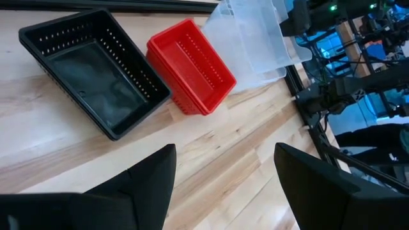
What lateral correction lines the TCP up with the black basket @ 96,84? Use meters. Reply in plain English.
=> Taken left-right from the claw, the black basket @ 96,84 is located 0.179 m to the left.
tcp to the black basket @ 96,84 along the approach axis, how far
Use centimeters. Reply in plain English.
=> The along-axis distance from the fingertips to the black basket @ 96,84 works out to 21.7 cm.
